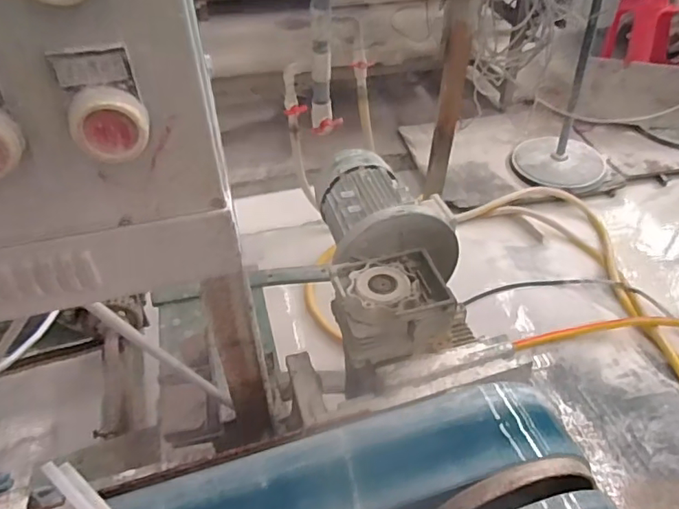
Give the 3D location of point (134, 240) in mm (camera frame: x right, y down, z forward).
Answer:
(-105, -7, 301)

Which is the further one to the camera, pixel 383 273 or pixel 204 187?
pixel 383 273

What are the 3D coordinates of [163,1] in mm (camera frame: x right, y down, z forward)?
(-69, -101, 234)

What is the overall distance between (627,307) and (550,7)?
103.4 cm

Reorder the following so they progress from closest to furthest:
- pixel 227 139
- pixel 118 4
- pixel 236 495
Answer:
pixel 118 4 → pixel 236 495 → pixel 227 139

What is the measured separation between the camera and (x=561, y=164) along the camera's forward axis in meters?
2.395

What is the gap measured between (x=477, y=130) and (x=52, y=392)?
2077 millimetres

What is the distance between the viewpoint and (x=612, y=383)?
1618mm

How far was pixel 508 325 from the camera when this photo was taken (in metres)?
2.025

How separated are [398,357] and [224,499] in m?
0.296

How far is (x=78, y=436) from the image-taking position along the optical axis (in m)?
1.697

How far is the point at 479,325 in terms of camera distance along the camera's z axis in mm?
2075

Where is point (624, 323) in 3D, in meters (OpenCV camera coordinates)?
(0.971, 0.237, 1.784)

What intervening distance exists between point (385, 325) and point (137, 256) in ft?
1.495

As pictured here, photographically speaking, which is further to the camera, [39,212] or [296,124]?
[296,124]

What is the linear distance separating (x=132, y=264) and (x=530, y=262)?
2065mm

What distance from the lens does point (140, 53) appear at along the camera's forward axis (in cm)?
24.5

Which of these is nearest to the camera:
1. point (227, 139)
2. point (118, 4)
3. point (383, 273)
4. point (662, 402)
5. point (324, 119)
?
point (118, 4)

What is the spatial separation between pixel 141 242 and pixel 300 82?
5.410 ft

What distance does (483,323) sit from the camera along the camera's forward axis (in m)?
2.074

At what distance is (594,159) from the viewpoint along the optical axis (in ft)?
7.924

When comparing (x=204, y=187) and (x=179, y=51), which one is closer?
(x=179, y=51)

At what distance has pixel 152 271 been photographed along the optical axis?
31.4cm
